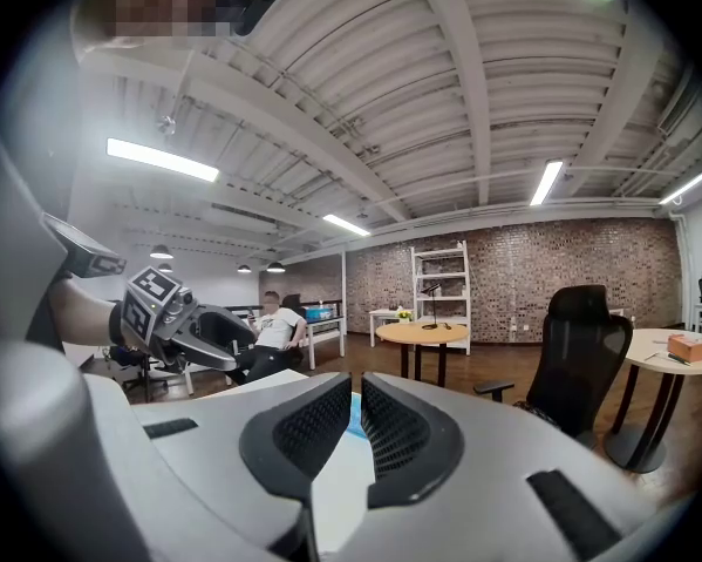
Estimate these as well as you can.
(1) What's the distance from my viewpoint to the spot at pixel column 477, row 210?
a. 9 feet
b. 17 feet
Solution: a. 9 feet
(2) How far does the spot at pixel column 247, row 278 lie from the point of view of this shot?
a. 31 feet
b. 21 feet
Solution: b. 21 feet
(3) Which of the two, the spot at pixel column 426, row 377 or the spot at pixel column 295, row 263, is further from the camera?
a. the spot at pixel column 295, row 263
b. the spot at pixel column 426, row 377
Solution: a. the spot at pixel column 295, row 263
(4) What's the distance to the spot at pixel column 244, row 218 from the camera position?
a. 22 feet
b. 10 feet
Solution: b. 10 feet
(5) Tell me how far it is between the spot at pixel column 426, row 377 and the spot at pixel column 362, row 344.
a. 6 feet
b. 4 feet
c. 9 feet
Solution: a. 6 feet
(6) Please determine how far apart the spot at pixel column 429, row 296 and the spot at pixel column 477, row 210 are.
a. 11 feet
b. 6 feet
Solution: b. 6 feet
